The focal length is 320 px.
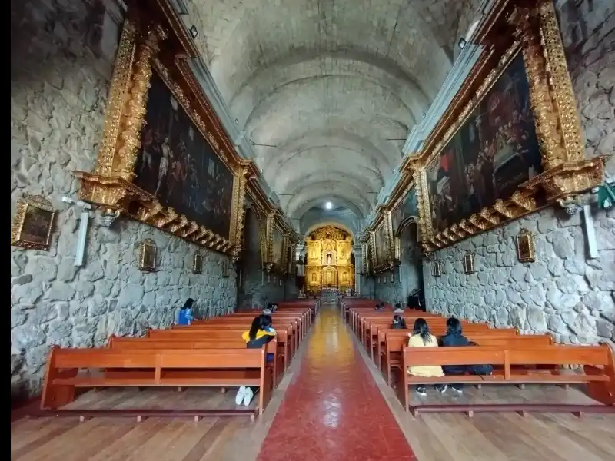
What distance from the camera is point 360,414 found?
132 inches

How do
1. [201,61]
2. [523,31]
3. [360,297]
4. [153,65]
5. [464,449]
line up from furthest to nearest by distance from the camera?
[360,297]
[201,61]
[153,65]
[523,31]
[464,449]

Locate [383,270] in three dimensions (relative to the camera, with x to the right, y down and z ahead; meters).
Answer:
(4.47, 2.37, 18.48)

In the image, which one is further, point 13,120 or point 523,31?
point 523,31

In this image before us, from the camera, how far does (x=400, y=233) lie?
568 inches

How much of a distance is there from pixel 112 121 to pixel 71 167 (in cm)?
96

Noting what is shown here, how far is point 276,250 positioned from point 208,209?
10.6 m

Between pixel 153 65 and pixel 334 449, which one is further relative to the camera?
pixel 153 65

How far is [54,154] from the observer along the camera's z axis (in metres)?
3.91

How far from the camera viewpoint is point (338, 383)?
458 cm

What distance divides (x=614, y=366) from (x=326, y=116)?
40.9 feet

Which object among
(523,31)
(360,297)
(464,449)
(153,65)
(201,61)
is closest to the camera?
(464,449)

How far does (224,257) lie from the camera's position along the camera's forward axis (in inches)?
396

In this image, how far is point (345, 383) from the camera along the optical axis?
4.57 metres

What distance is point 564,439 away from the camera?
2.63 metres

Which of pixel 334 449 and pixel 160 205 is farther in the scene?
pixel 160 205

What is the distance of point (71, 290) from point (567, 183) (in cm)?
648

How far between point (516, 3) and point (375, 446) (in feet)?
20.9

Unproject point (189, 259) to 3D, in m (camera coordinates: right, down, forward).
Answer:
(-2.79, 0.68, 7.64)

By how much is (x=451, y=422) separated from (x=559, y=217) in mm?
3337

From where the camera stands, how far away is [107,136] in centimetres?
462

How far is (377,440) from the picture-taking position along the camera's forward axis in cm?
276

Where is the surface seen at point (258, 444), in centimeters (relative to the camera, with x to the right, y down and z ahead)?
(-41, 181, 270)
